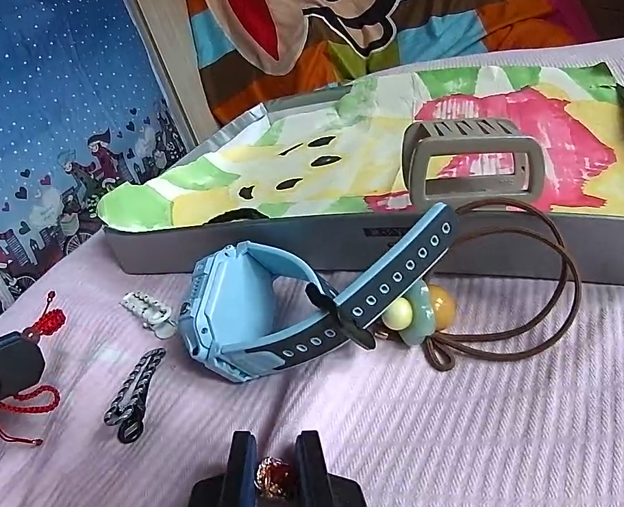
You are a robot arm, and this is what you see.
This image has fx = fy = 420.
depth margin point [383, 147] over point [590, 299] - 0.17 meters
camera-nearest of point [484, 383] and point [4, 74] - point [484, 383]
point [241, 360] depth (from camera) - 0.15 meters
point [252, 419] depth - 0.14 meters
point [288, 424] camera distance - 0.13 meters
